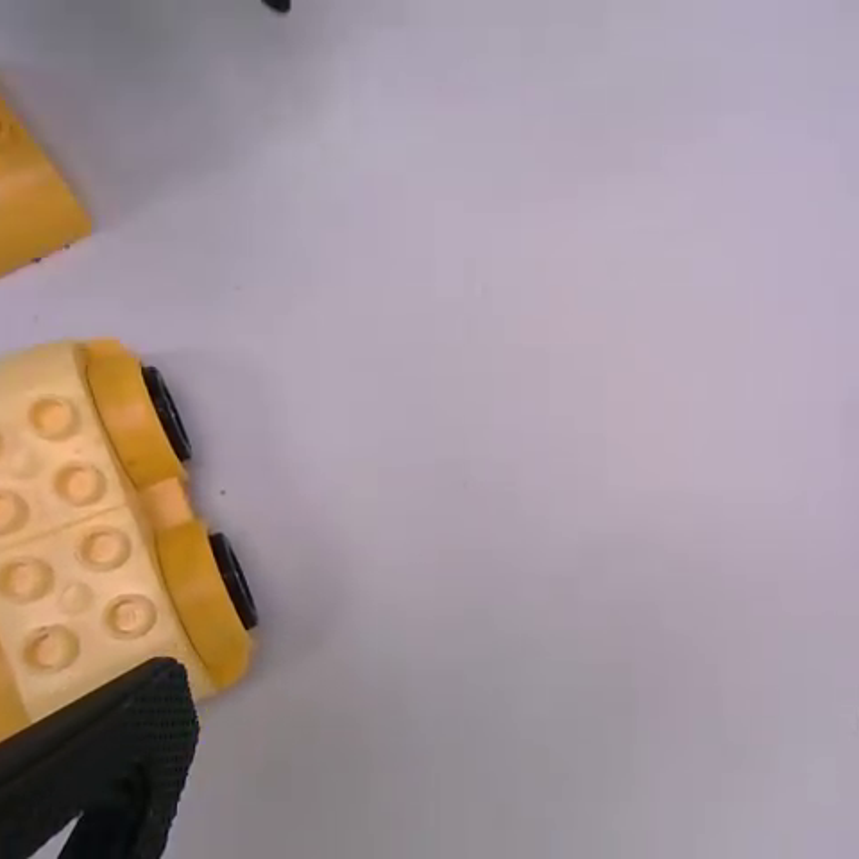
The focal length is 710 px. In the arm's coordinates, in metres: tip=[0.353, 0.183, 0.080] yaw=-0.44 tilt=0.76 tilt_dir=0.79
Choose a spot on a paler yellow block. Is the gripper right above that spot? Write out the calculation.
Paler yellow block: at (13, 210)
Where the gripper would land: (405, 655)
Offset right in the image ≈ -0.111 m
Offset up in the image ≈ 0.116 m
Image right, in the arm's axes = (cos(yaw), sin(yaw)) = (cos(-0.44), sin(-0.44)) = (0.905, -0.426)
Image up, in the arm's axes = (-sin(yaw), cos(yaw)) = (0.426, 0.905)
Move = offset right * image right + offset up * image up = -0.111 * (0.905, -0.426) + 0.116 * (0.426, 0.905) = (-0.051, 0.152) m
New position = tip + move = (0.353, 0.183) + (-0.051, 0.152) = (0.302, 0.335) m
Distance to move = sqrt((-0.051)^2 + 0.152^2) = 0.160 m
Lined up (within 0.02 m)? 0.160 >= 0.02, so no
